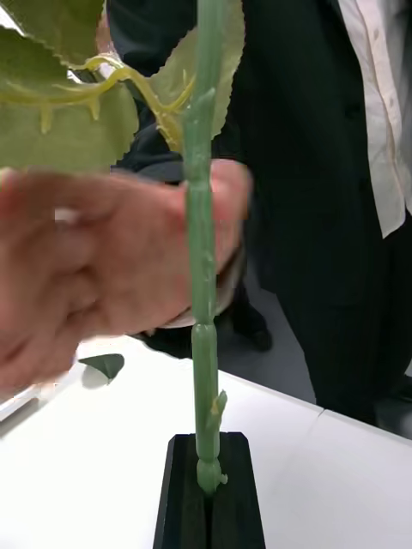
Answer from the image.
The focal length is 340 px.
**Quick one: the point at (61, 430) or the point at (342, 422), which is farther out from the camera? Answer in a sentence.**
It would be the point at (61, 430).

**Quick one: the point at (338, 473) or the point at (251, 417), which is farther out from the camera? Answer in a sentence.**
It would be the point at (251, 417).

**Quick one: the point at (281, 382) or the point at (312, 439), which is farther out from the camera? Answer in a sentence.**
It would be the point at (281, 382).

